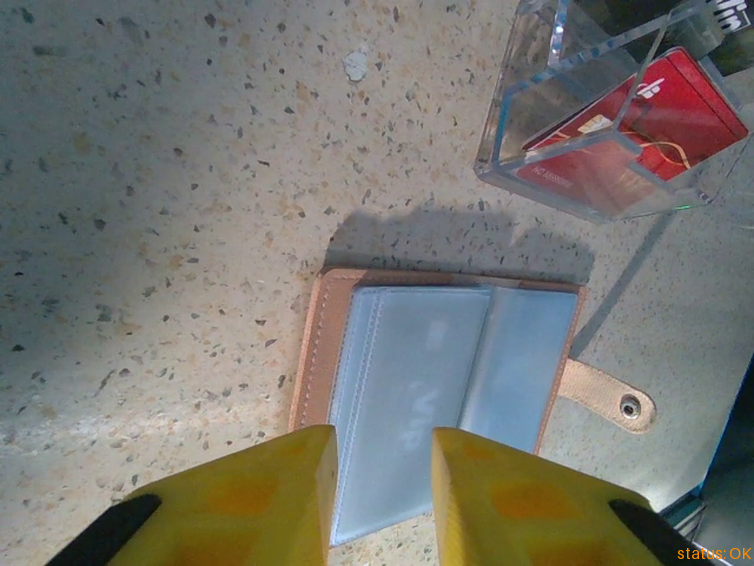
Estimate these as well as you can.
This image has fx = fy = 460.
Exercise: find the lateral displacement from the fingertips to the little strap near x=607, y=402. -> Right: 114 mm
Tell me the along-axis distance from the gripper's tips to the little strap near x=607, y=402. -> ~114 mm
